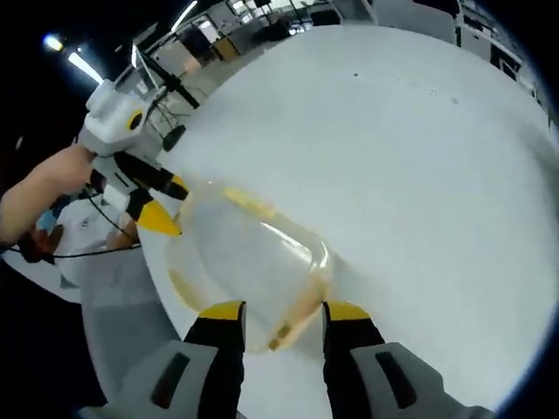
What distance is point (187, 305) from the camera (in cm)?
23.9

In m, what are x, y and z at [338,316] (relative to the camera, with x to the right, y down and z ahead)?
(0.029, 0.052, 0.082)

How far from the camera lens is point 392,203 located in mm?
179

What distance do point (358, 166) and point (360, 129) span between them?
6.8 centimetres

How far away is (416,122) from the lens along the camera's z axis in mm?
197

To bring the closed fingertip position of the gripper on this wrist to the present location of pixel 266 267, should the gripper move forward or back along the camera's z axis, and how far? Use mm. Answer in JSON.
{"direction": "forward", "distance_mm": 67}

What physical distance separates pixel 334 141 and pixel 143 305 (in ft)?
1.47

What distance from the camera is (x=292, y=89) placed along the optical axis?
0.34 metres

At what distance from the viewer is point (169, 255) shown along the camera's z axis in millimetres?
295

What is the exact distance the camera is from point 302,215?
0.22m

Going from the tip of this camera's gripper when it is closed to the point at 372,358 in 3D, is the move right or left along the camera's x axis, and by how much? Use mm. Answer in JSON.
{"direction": "right", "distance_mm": 21}

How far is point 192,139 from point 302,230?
41.1 cm

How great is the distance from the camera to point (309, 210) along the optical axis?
0.714ft

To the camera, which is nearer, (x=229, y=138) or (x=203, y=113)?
(x=229, y=138)

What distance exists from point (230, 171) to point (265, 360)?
0.29 m

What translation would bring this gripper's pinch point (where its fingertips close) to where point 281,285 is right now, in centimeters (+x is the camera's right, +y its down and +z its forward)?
(-1.2, 1.7, 5.2)

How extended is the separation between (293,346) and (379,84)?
443 millimetres

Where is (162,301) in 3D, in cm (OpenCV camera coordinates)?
(-22.2, 16.1, 26.4)

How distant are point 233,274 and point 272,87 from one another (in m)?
0.42

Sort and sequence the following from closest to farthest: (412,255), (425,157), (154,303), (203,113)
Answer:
(412,255) < (425,157) < (154,303) < (203,113)

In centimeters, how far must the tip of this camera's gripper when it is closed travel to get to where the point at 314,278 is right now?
5.3

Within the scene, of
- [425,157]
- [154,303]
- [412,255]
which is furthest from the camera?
[154,303]

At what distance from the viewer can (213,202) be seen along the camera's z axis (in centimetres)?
29.0

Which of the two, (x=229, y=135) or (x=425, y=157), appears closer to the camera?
(x=425, y=157)

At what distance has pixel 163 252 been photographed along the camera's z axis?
1.003ft

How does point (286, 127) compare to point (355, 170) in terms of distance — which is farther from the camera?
point (286, 127)

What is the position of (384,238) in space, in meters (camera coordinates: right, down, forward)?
(0.107, 0.025, 0.171)
